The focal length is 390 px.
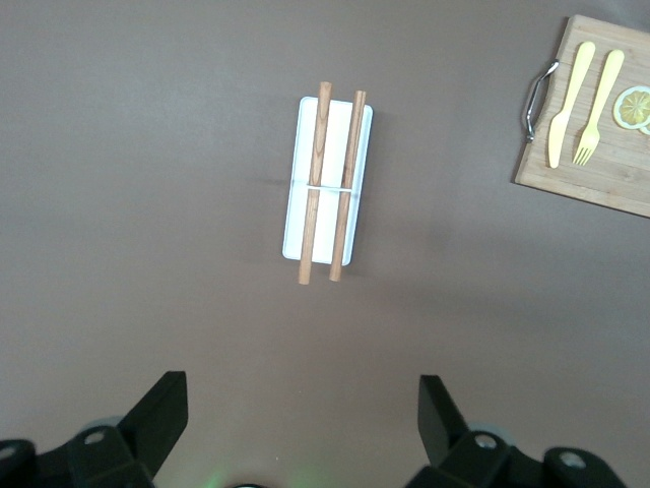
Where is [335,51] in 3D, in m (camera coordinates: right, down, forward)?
(0.011, -0.281, 0.559)

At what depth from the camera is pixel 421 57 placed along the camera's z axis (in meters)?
0.56

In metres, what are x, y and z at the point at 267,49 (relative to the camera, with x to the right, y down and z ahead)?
(-0.086, -0.283, 0.556)

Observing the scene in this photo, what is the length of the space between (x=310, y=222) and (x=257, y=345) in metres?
0.27

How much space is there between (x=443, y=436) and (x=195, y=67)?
588 millimetres

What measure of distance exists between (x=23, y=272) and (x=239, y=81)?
451mm

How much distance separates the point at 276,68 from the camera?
22.12 inches

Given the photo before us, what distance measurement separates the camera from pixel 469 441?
0.11 m

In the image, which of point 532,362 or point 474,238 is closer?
point 474,238

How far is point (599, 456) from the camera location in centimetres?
69.3

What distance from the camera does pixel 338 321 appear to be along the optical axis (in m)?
0.64

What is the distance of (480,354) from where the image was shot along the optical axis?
0.65m

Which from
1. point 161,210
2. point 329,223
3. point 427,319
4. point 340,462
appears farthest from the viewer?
point 340,462

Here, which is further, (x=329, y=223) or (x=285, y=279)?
(x=285, y=279)

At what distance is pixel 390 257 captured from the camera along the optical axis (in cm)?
61.9

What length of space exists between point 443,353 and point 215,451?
16.87 inches

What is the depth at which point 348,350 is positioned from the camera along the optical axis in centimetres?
64.9

